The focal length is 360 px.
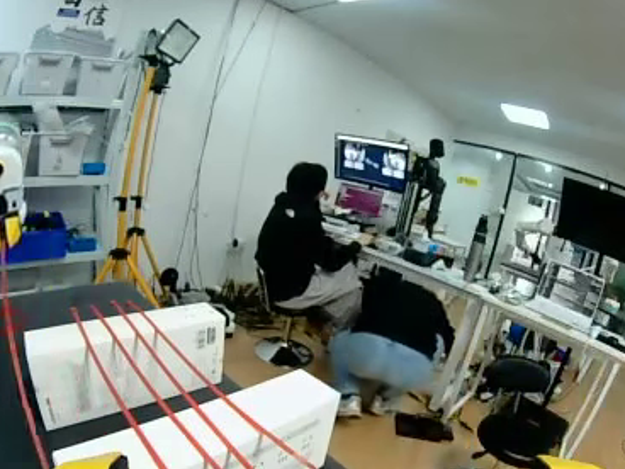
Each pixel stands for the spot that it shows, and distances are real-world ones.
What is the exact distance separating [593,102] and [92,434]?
4128 mm

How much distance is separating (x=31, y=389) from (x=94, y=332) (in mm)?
165

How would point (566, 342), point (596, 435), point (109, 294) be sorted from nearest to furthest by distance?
point (109, 294), point (566, 342), point (596, 435)

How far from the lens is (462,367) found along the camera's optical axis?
1.653 metres

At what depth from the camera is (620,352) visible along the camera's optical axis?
3.603 feet

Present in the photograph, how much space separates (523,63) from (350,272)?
256.7 cm

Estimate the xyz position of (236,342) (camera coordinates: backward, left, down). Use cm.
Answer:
(-226.1, 50.8, 70.0)

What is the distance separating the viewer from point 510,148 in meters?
5.232

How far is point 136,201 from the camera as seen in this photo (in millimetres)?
2014

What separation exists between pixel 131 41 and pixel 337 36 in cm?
212.3

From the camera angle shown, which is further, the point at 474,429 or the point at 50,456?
the point at 474,429

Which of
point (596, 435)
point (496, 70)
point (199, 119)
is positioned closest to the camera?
point (596, 435)

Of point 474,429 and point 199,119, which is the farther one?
point 199,119

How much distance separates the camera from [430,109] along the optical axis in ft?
16.673

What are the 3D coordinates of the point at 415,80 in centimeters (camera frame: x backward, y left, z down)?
(-418.5, -126.0, -202.6)

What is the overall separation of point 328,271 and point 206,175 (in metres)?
1.392

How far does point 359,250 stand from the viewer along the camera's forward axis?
2.040 metres

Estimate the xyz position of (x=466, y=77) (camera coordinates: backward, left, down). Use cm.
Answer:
(-352.3, -166.6, -185.8)

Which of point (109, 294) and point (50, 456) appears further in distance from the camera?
point (109, 294)

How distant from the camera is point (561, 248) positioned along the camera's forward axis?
230.1cm

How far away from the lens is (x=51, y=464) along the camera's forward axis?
25.7 centimetres

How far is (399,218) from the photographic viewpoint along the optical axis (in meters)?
3.175

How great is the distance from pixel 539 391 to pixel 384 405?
83.0cm
